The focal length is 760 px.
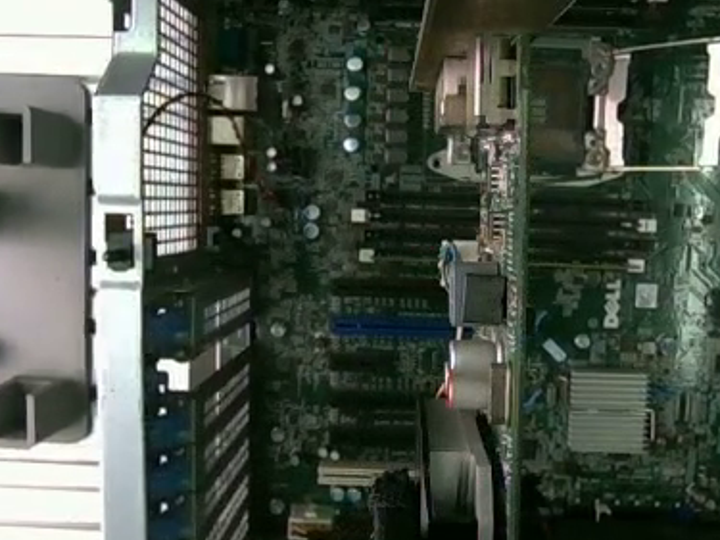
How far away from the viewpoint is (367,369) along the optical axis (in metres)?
0.41

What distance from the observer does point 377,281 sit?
1.327ft

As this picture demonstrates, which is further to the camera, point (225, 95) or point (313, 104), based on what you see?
point (313, 104)

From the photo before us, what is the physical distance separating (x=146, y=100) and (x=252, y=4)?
12.3cm

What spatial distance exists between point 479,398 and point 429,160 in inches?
10.43

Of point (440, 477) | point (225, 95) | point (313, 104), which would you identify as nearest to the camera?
point (440, 477)

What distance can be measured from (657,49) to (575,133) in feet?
0.20

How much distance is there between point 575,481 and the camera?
40.7cm

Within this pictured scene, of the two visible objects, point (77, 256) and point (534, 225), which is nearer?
point (534, 225)

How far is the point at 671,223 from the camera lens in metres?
0.39

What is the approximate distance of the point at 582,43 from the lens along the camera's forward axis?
384 millimetres

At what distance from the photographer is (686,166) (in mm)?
350

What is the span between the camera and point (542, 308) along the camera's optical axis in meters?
0.40

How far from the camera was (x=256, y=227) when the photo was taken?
40.9 cm

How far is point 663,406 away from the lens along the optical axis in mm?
398

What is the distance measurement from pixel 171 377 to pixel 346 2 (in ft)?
0.69

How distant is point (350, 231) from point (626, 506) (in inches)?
8.43

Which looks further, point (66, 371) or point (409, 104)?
point (66, 371)

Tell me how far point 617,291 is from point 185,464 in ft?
0.77

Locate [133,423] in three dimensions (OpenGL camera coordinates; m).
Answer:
(-0.079, -0.054, -0.269)

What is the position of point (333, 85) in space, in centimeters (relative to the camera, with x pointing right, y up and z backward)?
(-1.3, 9.6, -40.0)

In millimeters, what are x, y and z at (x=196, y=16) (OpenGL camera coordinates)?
(-76, 119, -364)

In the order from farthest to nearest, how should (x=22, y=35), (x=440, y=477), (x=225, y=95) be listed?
(x=22, y=35) > (x=225, y=95) > (x=440, y=477)
